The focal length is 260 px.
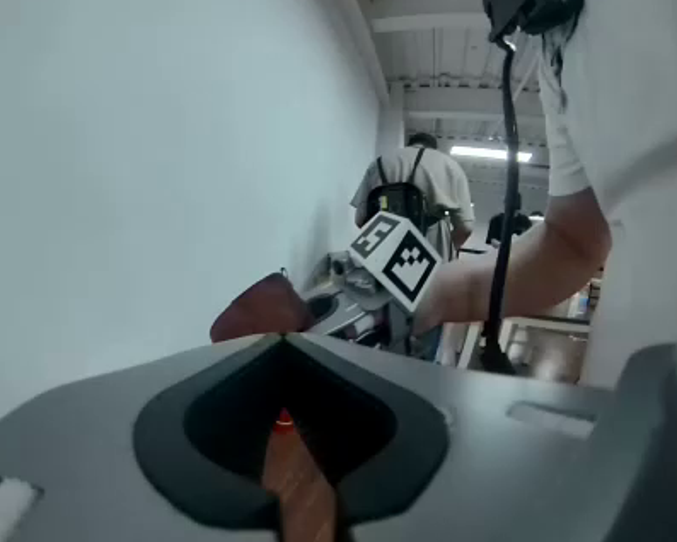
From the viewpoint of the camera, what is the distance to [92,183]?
0.328 m

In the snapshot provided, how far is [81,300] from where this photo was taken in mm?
358

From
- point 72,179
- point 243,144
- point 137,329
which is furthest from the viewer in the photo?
point 243,144

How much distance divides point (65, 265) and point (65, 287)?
43 mm

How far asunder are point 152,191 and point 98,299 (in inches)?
10.26

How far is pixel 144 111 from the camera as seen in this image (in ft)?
1.231

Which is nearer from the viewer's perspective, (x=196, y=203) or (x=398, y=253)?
(x=398, y=253)

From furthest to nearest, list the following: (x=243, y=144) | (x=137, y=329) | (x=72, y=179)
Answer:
1. (x=243, y=144)
2. (x=137, y=329)
3. (x=72, y=179)

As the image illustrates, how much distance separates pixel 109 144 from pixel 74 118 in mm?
86

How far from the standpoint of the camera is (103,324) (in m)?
0.412

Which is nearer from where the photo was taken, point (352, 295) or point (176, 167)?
point (352, 295)

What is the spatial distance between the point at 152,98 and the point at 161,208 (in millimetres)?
256

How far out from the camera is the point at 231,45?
52.0 cm

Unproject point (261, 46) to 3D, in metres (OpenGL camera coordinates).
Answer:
(-0.241, 0.758, -0.639)

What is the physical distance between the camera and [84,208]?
32.6cm

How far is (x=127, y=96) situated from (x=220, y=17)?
1.322ft

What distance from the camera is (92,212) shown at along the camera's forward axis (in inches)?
13.55

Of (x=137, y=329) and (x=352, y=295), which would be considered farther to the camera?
(x=137, y=329)

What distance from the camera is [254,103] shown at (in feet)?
2.256

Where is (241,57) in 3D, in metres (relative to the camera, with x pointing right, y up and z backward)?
(-0.280, 0.646, -0.571)

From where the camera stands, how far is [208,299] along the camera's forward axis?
0.701 meters

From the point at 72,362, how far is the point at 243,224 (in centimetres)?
59.1

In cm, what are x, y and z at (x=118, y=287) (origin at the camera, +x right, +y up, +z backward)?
(-45.5, -5.6, -43.1)
